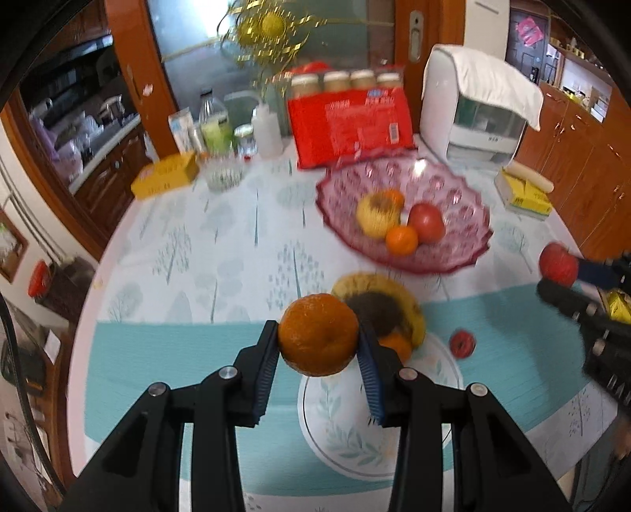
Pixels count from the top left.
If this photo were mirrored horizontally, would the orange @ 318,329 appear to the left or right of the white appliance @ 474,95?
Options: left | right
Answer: right
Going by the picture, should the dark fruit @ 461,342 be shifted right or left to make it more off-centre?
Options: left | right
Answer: right
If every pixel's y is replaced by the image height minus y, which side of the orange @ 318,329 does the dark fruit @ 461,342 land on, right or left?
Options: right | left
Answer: right
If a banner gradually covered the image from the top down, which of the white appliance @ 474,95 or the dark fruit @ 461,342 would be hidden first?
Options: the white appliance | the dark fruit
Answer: the white appliance
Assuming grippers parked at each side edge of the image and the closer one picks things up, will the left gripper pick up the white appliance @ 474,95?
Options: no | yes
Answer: no
